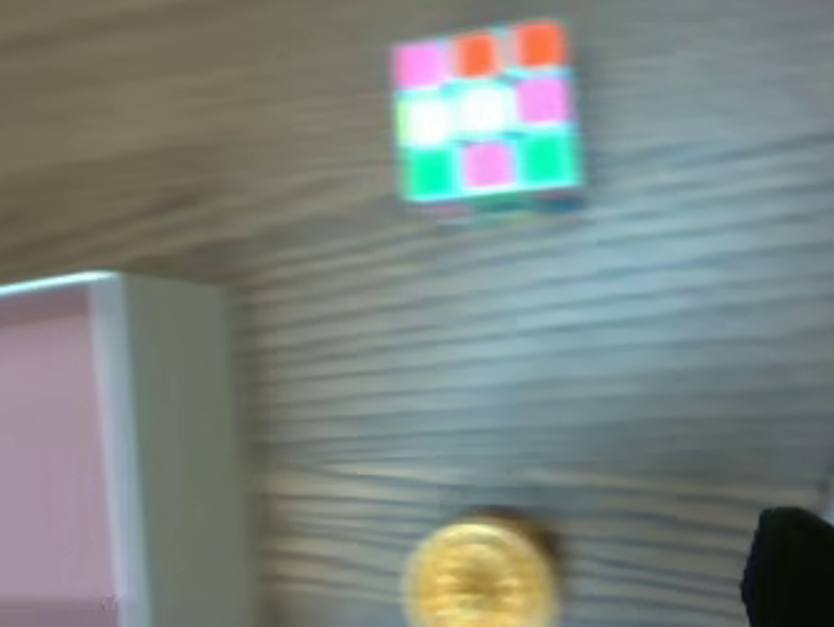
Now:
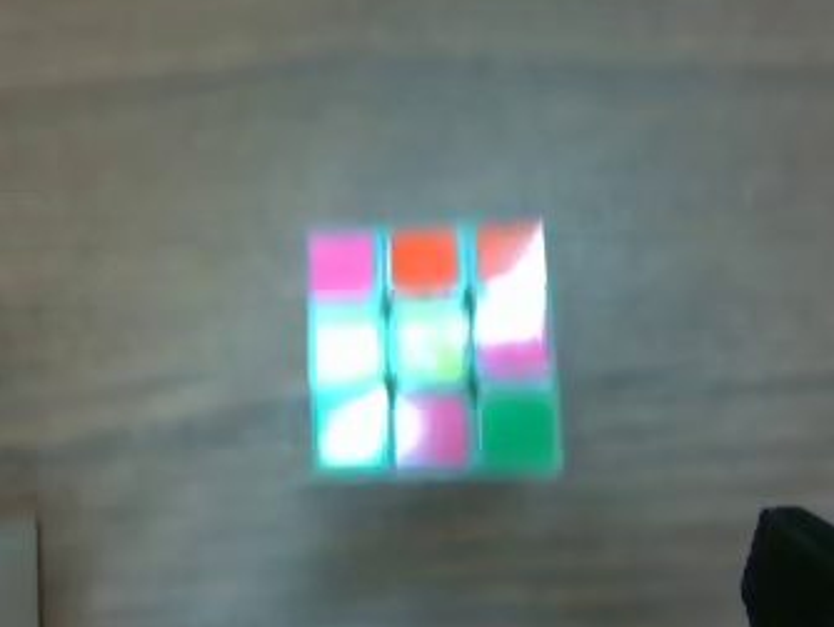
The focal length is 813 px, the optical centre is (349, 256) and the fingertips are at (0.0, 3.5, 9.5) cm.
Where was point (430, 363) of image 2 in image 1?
[482, 123]
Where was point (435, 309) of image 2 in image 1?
[485, 86]
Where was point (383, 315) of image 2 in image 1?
[449, 96]
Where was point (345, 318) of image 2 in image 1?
[424, 100]
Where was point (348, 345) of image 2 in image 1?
[425, 120]
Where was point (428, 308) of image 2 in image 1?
[480, 87]
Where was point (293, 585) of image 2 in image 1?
[414, 319]
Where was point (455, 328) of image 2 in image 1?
[500, 97]
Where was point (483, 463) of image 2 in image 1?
[523, 185]
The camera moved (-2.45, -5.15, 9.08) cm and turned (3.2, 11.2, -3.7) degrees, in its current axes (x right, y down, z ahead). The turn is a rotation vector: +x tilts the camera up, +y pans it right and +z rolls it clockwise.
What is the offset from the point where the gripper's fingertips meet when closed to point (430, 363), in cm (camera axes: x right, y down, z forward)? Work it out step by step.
Same point in image 1: (482, 123)
Lens distortion: small
Corrected for the turn = (482, 123) rotated by (-3.2, -11.2, 3.7) degrees = (328, 174)
Shift in y = 174 - 363 = -189 px
Pixels from centre = 174 - 256 = -82 px
Depth = (focal length × move down - pixels from centre × move ahead) / shift = (813 × (-5.15) - (-82) × 9.08) / (-189) = (-4186.95 - (-744.56)) / (-189) = -3442.39 / (-189) = 18.2 cm
Right of the camera = (x - centre x) × depth / focal length = (430 - 349) × 18.2 / 813 = 1.8 cm
Down from the camera = (y - centre y) × depth / focal length = (363 - 256) × 18.2 / 813 = 2.4 cm
From the fingertips = (right, down, depth) - fingertips = (1.8, 2.4, 18.2) - (0.0, 3.5, 9.5) = (1.8, -1.1, 8.7) cm
Between the fingers? no
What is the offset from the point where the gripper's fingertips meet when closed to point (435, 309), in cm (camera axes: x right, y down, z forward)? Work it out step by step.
Same point in image 1: (485, 86)
Lens distortion: small
Corrected for the turn = (485, 86) rotated by (-3.2, -11.2, 3.7) degrees = (333, 139)
Shift in y = 139 - 309 = -170 px
Pixels from centre = 139 - 256 = -117 px
Depth = (focal length × move down - pixels from centre × move ahead) / shift = (813 × (-5.15) - (-117) × 9.08) / (-170) = (-4186.95 - (-1062.36)) / (-170) = -3124.59 / (-170) = 18.4 cm
Right of the camera = (x - centre x) × depth / focal length = (435 - 349) × 18.4 / 813 = 1.9 cm
Down from the camera = (y - centre y) × depth / focal length = (309 - 256) × 18.4 / 813 = 1.2 cm
From the fingertips = (right, down, depth) - fingertips = (1.9, 1.2, 18.4) - (0.0, 3.5, 9.5) = (1.9, -2.3, 8.9) cm
Between the fingers? no
